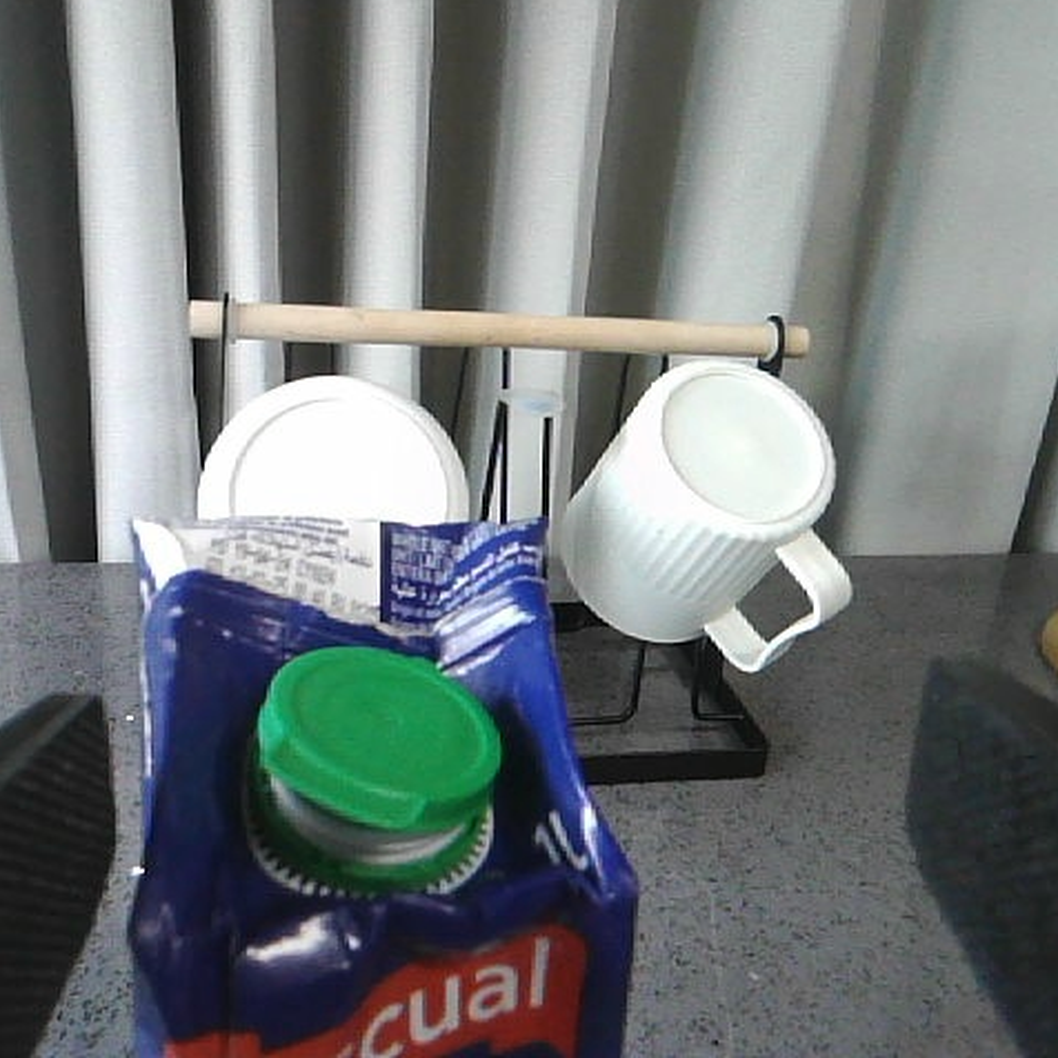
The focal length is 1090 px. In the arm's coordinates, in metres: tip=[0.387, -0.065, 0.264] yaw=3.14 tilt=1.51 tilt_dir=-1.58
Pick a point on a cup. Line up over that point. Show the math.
Cup: at (705, 492)
Spot straight below the gripper: (507, 934)
Offset right in the picture ≈ 0.073 m
Offset up in the picture ≈ 0.247 m
Picture right, in the arm's axes = (cos(yaw), sin(yaw)) = (cos(3.14), sin(3.14)) = (-1.000, 0.002)
Picture up, in the arm's axes = (-sin(yaw), cos(yaw)) = (-0.002, -1.000)
Move = offset right * picture right + offset up * picture up = 0.073 * (-1.000, 0.002) + 0.247 * (-0.002, -1.000) = (-0.073, -0.247) m
Goal = tip + move = (0.387, -0.065) + (-0.073, -0.247) = (0.314, -0.312) m
Length of the move = sqrt((-0.073)^2 + (-0.247)^2) = 0.258 m
Lined up already (within 0.02 m)? 0.258 >= 0.02, so no
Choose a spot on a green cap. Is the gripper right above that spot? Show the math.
Green cap: at (370, 734)
Spot straight below the gripper: (507, 934)
Offset right in the picture ≈ -0.018 m
Offset up in the picture ≈ 0.016 m
Picture right, in the arm's axes = (cos(yaw), sin(yaw)) = (cos(3.14), sin(3.14)) = (-1.000, 0.002)
Picture up, in the arm's axes = (-sin(yaw), cos(yaw)) = (-0.002, -1.000)
Move = offset right * picture right + offset up * picture up = -0.018 * (-1.000, 0.002) + 0.016 * (-0.002, -1.000) = (0.018, -0.016) m
Goal = tip + move = (0.387, -0.065) + (0.018, -0.016) = (0.405, -0.081) m
Length of the move = sqrt(0.018^2 + (-0.016)^2) = 0.024 m
Lined up (within 0.02 m)? 0.024 >= 0.02, so no
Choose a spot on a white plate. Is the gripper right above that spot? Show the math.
White plate: at (325, 445)
Spot straight below the gripper: (507, 934)
Offset right in the picture ≈ -0.055 m
Offset up in the picture ≈ 0.234 m
Picture right, in the arm's axes = (cos(yaw), sin(yaw)) = (cos(3.14), sin(3.14)) = (-1.000, 0.002)
Picture up, in the arm's axes = (-sin(yaw), cos(yaw)) = (-0.002, -1.000)
Move = offset right * picture right + offset up * picture up = -0.055 * (-1.000, 0.002) + 0.234 * (-0.002, -1.000) = (0.055, -0.234) m
Goal = tip + move = (0.387, -0.065) + (0.055, -0.234) = (0.442, -0.299) m
Length of the move = sqrt(0.055^2 + (-0.234)^2) = 0.240 m
Lined up (within 0.02 m)? 0.240 >= 0.02, so no
